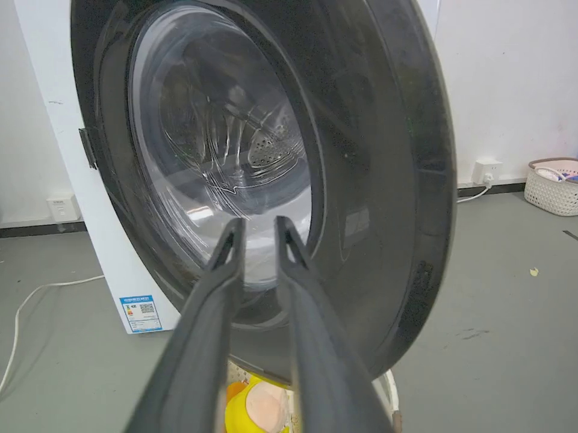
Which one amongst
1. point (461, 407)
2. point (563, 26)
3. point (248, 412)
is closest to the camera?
point (248, 412)

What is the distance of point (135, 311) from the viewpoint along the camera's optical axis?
0.621m

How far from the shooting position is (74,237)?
1.066 meters

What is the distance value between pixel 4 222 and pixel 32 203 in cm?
15.7

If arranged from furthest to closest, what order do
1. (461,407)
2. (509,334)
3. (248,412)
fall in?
(509,334), (461,407), (248,412)

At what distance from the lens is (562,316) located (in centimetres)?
74.9

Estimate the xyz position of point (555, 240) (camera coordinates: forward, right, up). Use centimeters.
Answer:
(102.2, 89.7, -8.0)

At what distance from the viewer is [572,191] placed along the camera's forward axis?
3.653 ft

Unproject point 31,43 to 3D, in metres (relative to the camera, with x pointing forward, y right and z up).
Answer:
(0.361, -0.358, 0.241)

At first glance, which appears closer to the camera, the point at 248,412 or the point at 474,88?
the point at 248,412

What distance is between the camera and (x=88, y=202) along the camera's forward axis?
0.484 meters

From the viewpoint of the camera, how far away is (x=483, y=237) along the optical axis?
1048mm

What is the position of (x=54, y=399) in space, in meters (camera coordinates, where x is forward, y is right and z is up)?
(0.549, -0.474, -0.374)

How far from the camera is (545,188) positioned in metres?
1.172

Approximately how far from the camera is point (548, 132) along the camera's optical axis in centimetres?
122.0

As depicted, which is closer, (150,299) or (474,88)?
(150,299)

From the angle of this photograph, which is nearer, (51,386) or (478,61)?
(51,386)

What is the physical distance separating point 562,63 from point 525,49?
18.2 centimetres

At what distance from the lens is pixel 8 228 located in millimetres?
1045

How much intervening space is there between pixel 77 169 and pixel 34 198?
2.674 feet

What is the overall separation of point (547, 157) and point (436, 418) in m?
1.268

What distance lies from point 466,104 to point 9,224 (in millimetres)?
1802

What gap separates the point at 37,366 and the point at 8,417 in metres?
0.111
